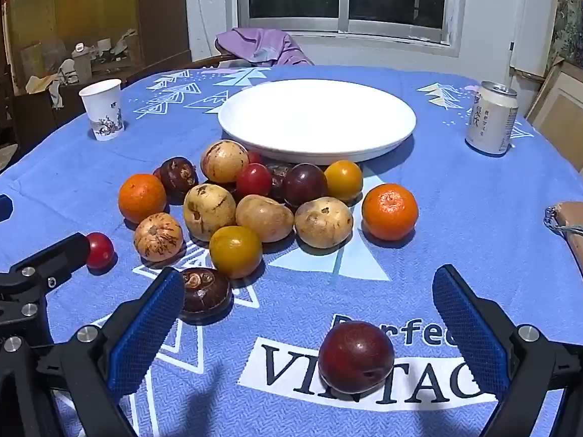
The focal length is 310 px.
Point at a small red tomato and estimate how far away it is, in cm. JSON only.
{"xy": [253, 180], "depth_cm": 25.4}
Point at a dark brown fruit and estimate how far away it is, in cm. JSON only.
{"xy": [356, 354], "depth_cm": 13.0}
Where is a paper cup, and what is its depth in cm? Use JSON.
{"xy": [102, 98], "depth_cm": 37.4}
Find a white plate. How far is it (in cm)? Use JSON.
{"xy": [295, 120], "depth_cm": 43.2}
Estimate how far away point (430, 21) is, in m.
1.364
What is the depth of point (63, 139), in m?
0.408
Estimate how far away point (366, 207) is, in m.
0.240
